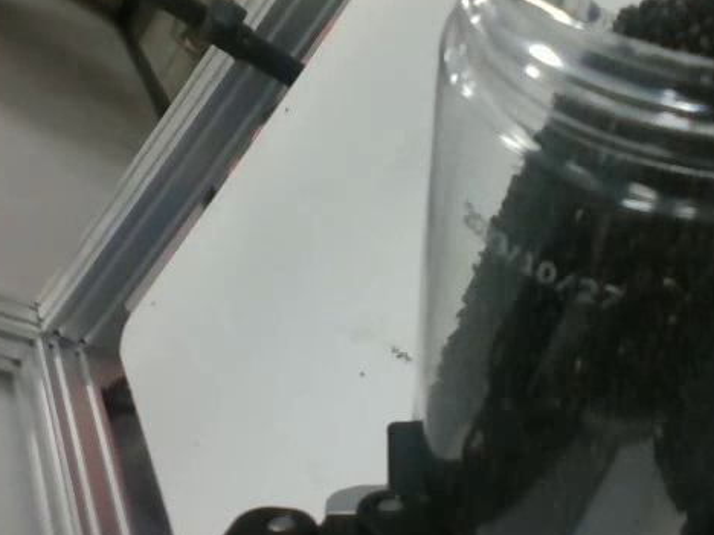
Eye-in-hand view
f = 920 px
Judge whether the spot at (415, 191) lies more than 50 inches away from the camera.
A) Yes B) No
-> B
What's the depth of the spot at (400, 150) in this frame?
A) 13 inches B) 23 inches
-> B
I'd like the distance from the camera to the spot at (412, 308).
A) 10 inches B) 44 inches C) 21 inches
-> C
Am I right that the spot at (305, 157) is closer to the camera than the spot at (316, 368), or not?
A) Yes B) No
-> B
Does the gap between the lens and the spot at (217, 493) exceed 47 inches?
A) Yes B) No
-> B
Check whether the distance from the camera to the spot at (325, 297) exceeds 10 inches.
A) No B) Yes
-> B
